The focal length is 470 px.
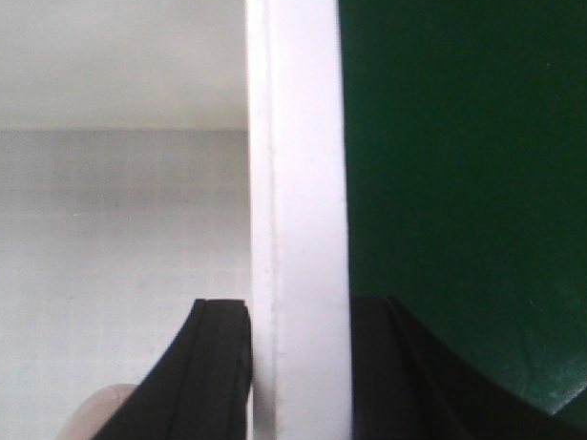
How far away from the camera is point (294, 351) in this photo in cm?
9.2

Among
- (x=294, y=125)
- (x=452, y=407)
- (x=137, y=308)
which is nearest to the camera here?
(x=452, y=407)

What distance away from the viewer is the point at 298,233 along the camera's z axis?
9.5 cm

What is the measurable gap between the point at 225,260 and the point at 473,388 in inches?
9.59

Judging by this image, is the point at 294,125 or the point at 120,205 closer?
the point at 294,125

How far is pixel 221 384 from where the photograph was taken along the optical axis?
8.6 centimetres

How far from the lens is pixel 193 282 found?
1.022 ft

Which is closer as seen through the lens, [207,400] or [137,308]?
[207,400]

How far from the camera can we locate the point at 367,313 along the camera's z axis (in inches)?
4.19

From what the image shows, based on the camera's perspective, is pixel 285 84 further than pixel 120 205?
No

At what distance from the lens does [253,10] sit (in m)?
0.100

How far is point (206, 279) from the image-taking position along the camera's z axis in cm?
31.1

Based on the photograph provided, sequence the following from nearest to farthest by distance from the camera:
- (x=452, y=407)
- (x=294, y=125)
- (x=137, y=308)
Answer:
1. (x=452, y=407)
2. (x=294, y=125)
3. (x=137, y=308)

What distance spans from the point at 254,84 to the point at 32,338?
282 millimetres

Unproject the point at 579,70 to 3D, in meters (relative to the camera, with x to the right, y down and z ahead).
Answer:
(0.205, -0.108, 0.337)

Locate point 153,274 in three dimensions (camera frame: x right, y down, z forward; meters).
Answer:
(-0.092, 0.036, 0.312)

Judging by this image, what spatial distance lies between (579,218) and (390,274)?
0.138 m

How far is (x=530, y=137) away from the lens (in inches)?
13.14

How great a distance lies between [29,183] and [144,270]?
0.095m

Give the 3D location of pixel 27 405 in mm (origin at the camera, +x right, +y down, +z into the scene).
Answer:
(-169, 118, 305)

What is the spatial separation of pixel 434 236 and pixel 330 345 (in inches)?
10.02

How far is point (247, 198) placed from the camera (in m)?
0.316

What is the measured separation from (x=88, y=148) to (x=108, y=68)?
10.0 centimetres
